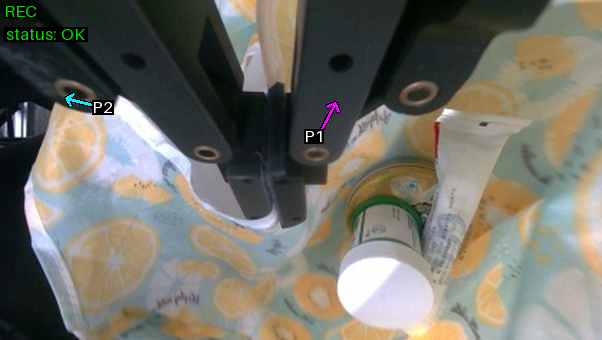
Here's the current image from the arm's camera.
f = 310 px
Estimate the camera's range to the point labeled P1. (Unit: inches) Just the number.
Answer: 2.5
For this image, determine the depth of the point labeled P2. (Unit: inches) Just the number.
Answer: 2.5
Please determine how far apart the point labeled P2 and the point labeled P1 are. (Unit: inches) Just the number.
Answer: 2.2
